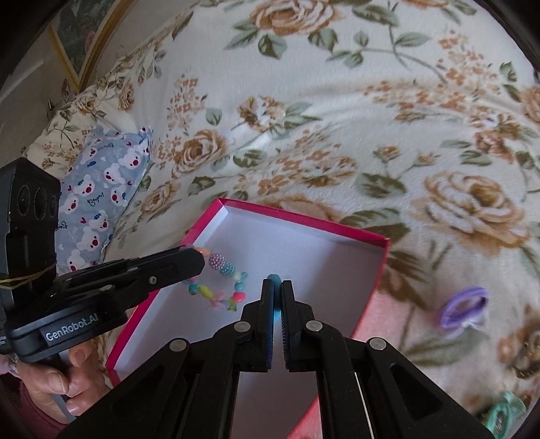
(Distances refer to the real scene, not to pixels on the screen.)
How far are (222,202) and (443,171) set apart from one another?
29.1 cm

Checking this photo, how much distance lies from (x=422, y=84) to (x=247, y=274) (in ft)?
1.40

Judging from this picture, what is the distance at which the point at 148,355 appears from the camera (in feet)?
0.61

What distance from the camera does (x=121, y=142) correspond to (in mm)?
500

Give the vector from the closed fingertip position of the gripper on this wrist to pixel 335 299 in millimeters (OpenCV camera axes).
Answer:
(50, 20, 33)

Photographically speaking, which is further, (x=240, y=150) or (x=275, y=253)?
(x=240, y=150)

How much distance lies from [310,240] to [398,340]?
4.99 inches

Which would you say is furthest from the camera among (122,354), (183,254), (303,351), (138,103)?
(138,103)

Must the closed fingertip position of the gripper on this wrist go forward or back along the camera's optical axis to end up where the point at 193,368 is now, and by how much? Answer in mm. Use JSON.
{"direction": "back", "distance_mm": 69}

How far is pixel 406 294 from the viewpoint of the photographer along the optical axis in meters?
0.14

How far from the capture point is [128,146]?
0.51 meters

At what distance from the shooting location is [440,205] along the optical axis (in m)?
0.16

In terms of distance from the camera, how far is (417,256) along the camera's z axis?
0.506 feet

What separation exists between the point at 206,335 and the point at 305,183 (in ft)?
0.73

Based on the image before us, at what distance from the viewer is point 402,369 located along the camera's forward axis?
5.0 centimetres

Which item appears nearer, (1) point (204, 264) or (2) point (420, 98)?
(1) point (204, 264)

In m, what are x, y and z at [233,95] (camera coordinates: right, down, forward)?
(-0.088, -0.292, 0.371)

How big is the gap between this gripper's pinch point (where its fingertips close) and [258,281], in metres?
0.08

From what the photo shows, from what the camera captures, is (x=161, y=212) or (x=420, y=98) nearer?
(x=420, y=98)

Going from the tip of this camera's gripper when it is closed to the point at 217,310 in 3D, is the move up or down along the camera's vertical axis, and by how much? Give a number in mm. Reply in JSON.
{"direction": "down", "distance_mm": 45}

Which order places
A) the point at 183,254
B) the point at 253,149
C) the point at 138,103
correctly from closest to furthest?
the point at 183,254 < the point at 253,149 < the point at 138,103

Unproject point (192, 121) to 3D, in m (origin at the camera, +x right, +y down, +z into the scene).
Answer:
(-0.199, -0.269, 0.431)

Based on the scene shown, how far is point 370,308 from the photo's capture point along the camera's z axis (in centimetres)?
15.1

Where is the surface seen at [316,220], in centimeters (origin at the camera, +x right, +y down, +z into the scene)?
(4.0, -1.0, 19.2)

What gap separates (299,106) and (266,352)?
41.5 cm

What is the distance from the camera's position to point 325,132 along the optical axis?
0.32 metres

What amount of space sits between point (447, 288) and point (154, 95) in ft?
2.39
